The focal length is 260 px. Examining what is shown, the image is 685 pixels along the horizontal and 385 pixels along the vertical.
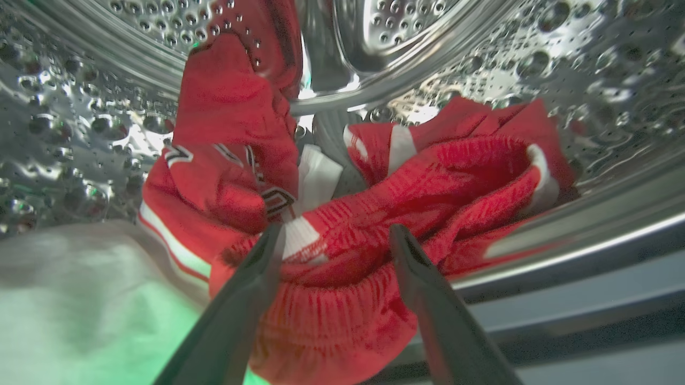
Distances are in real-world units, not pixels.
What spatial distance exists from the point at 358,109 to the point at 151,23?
0.734 feet

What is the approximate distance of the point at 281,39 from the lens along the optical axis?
0.878 feet

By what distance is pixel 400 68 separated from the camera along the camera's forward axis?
28.4 cm

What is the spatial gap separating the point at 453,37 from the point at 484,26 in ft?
0.10

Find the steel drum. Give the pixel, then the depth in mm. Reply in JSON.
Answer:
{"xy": [482, 53], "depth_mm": 238}

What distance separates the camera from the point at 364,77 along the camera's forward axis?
0.30 m

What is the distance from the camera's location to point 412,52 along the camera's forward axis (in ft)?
0.90

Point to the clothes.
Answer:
[347,214]

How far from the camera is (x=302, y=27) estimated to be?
258 millimetres

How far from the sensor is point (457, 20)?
9.73 inches

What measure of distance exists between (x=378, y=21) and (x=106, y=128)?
26.9cm

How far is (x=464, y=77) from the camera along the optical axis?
247mm

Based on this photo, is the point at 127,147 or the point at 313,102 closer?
the point at 127,147

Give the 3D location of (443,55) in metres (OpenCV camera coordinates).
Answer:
(0.106, -0.156, 0.264)

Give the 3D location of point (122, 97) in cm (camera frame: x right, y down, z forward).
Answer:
(-20.1, -10.1, 23.2)

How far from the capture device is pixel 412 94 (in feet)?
0.92

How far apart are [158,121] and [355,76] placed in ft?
0.69
